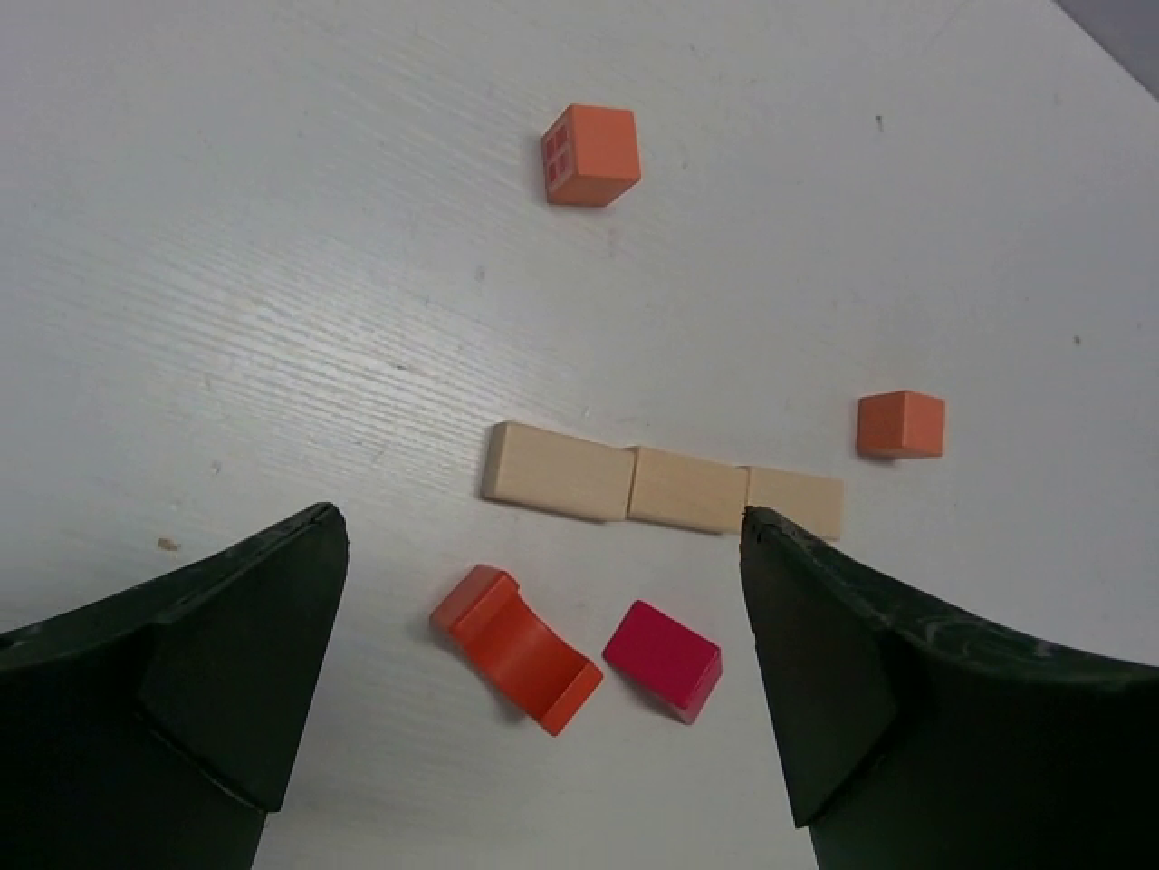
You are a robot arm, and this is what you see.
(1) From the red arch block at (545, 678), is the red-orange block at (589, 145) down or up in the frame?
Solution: up
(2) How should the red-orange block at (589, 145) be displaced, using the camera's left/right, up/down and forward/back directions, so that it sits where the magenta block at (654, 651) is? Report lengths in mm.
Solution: 28 mm to the right / 206 mm down / 15 mm forward
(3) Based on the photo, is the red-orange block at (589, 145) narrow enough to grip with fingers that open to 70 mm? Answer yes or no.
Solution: yes
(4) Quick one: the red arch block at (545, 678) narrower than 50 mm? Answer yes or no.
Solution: yes
